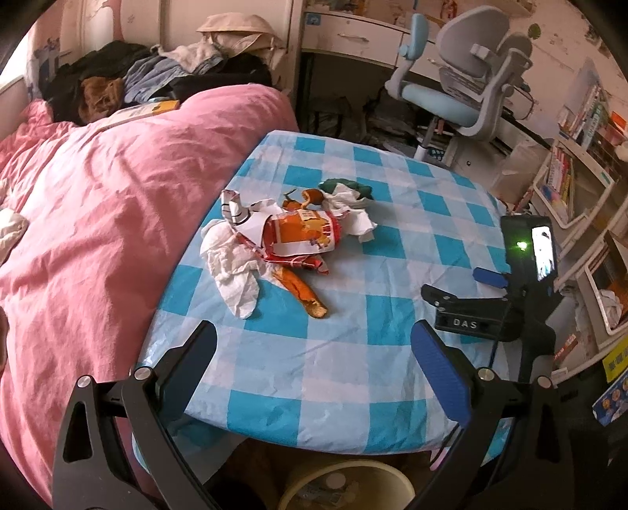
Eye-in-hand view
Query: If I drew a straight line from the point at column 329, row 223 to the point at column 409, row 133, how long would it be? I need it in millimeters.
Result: Approx. 1343 mm
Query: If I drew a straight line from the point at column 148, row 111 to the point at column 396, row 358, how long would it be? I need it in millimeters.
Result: Approx. 743 mm
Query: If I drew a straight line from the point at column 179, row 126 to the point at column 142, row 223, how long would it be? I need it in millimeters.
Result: Approx. 225 mm
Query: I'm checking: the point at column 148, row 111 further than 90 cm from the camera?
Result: No
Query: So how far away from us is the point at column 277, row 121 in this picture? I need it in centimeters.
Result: Approx. 50.6 cm
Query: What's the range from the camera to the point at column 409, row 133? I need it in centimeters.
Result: Approx. 124.9 cm
